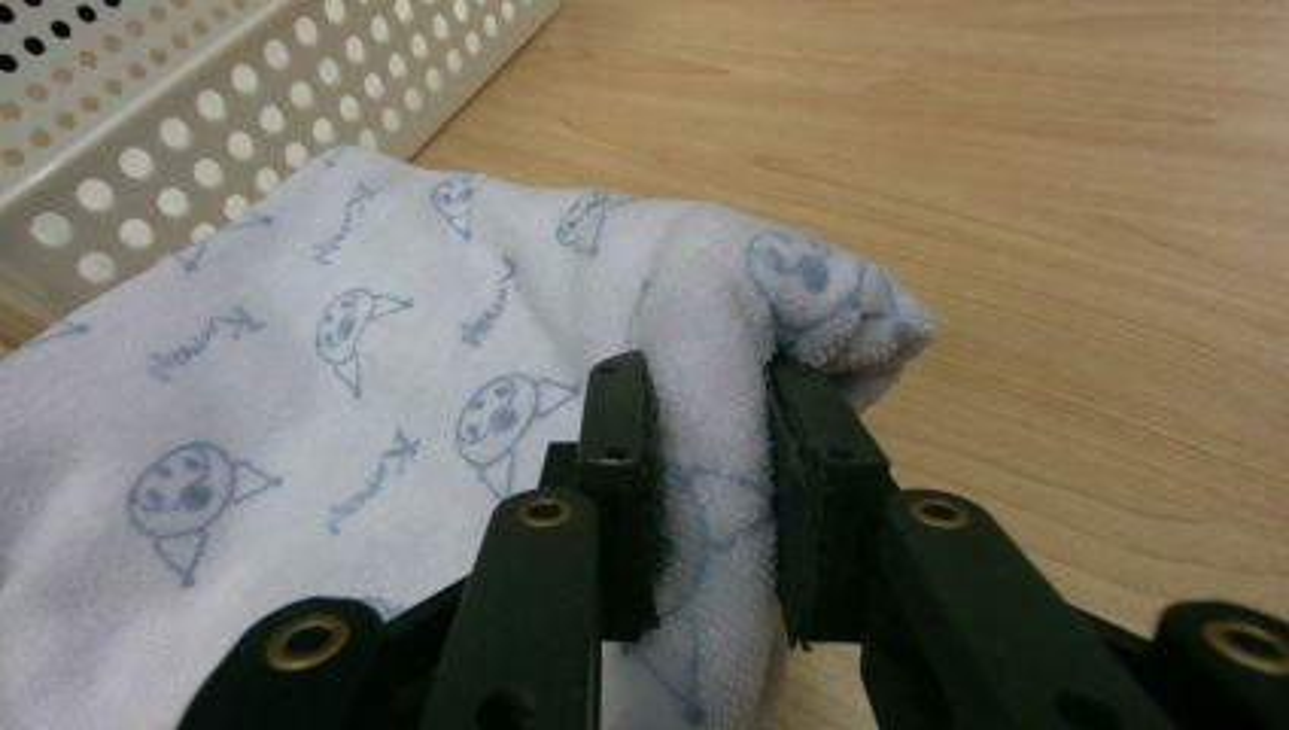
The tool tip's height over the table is 6.7 cm.
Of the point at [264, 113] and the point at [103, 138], the point at [264, 113] is lower.
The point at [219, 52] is 7.9 cm above the table.
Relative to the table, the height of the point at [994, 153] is 0.0 cm.
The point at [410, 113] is 1.9 cm above the table.
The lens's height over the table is 16.2 cm.
